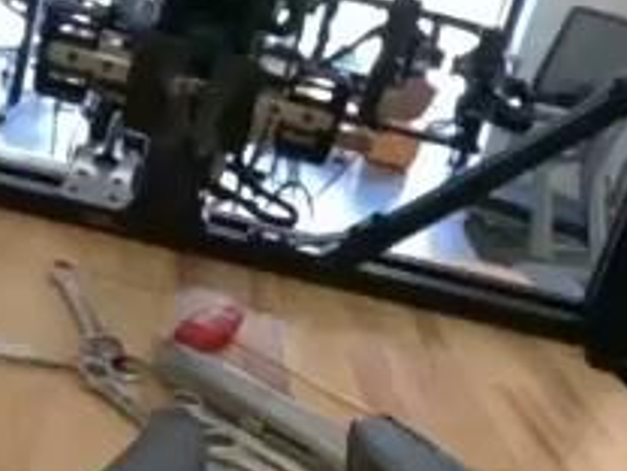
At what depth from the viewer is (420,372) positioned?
1.832 ft

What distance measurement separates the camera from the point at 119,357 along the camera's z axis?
462 millimetres

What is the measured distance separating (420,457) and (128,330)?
0.416 metres

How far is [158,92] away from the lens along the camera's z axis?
549 mm

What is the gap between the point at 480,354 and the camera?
614 millimetres

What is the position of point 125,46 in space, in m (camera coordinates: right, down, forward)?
(-0.113, -0.111, 0.573)

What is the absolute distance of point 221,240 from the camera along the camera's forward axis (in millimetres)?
664

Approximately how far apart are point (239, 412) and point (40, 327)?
0.107 m

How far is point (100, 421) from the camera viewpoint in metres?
0.404

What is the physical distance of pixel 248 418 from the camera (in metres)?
0.447

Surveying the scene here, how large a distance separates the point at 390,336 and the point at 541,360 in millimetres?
108

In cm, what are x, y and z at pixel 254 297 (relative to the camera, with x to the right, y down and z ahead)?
(-3.7, 3.8, 58.5)

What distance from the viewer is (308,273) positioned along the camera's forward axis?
668 mm

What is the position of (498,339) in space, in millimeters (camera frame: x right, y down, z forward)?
(116, 68, 647)

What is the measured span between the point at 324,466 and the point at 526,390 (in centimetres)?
19.3

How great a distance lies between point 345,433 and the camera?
46.4 centimetres
